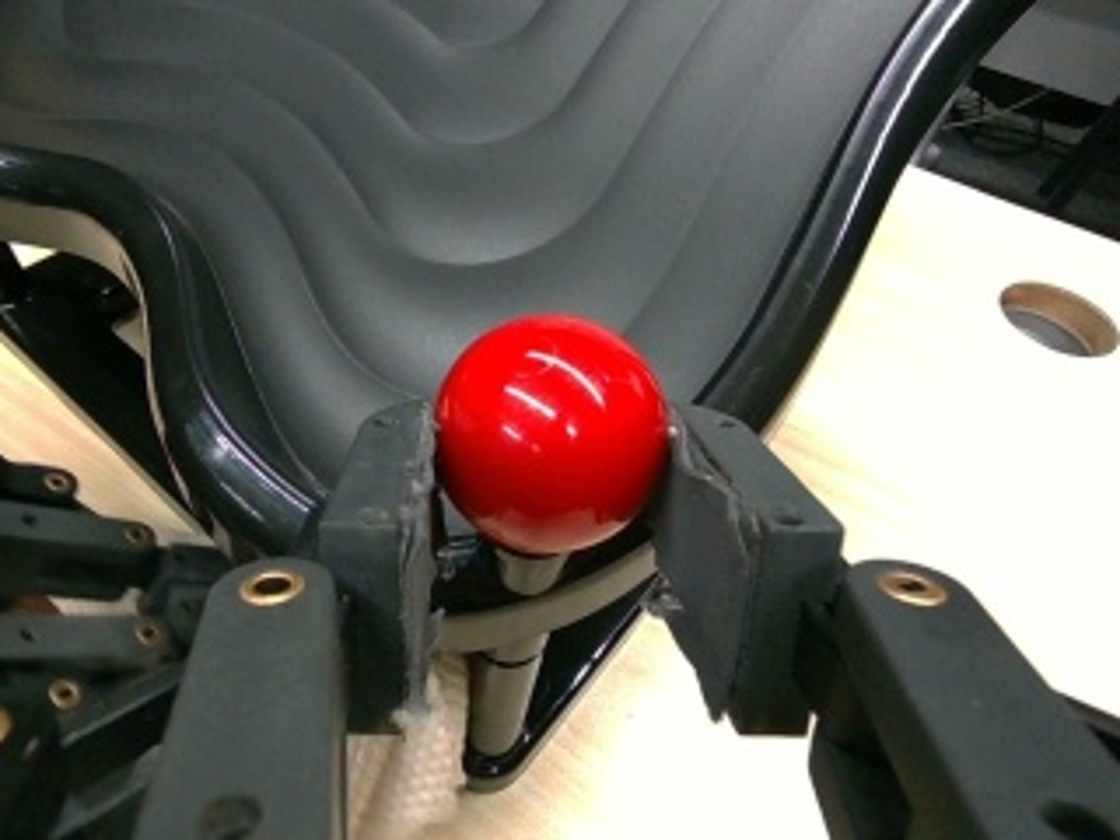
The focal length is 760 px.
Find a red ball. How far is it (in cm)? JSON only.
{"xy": [551, 411], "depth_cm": 9.0}
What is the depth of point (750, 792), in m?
0.208
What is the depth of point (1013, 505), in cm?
27.5
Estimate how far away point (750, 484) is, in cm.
8.0
